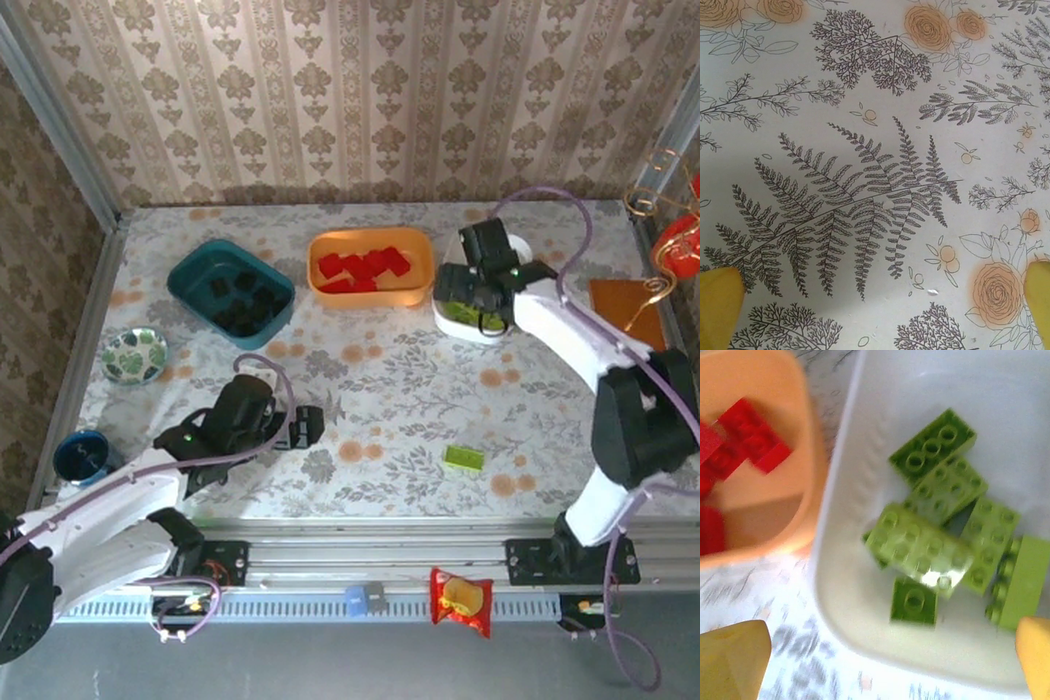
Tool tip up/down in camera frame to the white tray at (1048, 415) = up
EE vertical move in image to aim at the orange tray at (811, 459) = up
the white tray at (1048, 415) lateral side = right
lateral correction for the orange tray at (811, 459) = left
